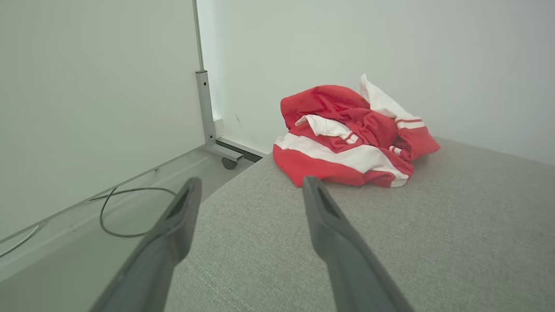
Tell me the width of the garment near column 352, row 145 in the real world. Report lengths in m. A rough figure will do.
Approximately 0.21 metres.
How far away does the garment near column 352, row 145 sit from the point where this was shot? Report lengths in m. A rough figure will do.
Around 0.36 metres.
